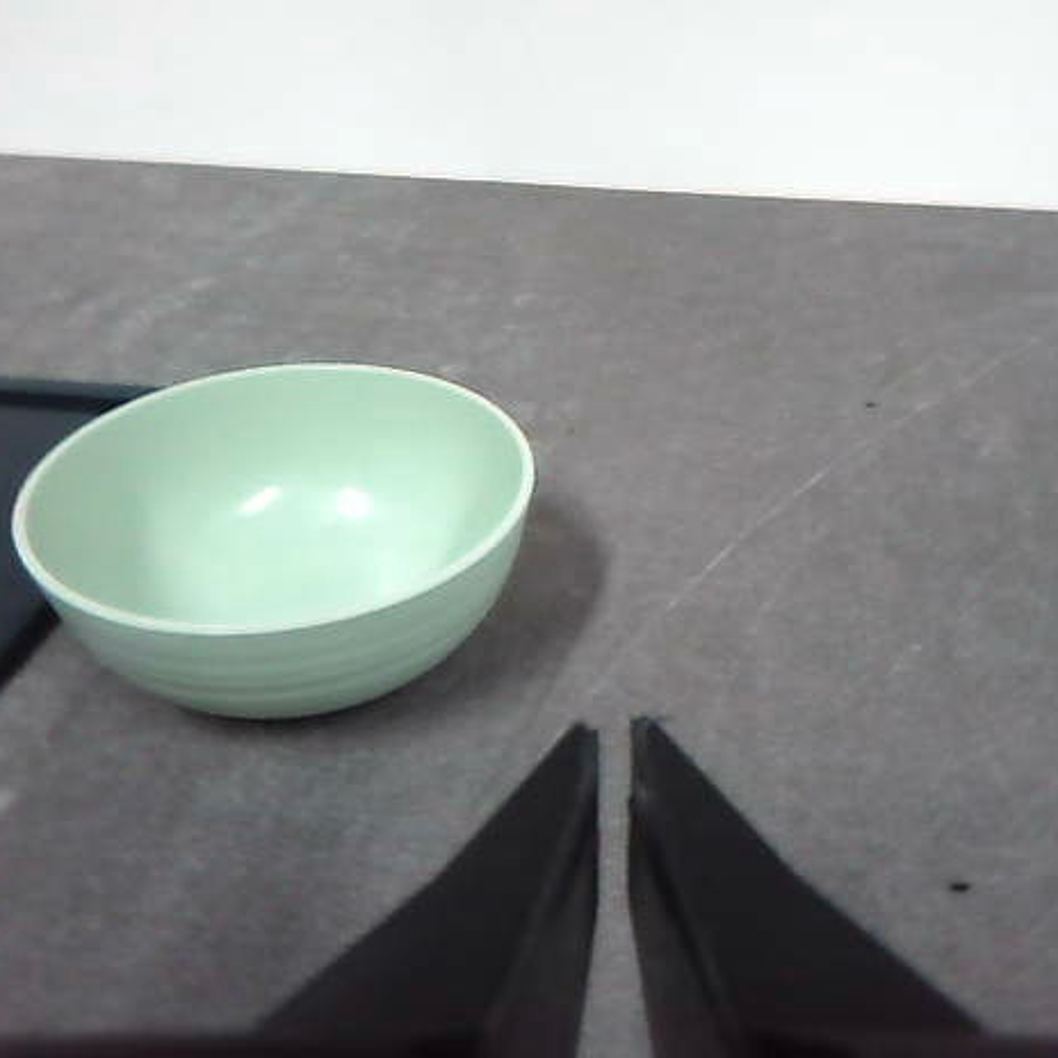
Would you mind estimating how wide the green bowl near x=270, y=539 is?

roughly 4.9 in

